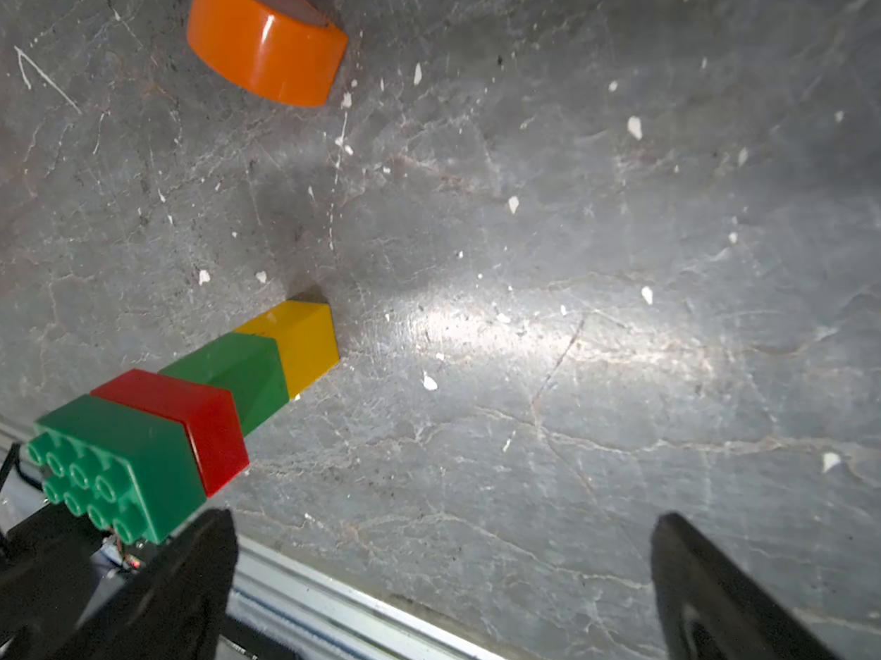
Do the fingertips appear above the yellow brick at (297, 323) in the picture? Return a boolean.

False.

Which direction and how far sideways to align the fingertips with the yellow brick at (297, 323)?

That's 3.0in to the left.

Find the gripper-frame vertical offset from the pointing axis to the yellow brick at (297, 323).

Shift 1.6in down.

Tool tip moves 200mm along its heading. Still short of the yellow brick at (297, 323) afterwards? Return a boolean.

false

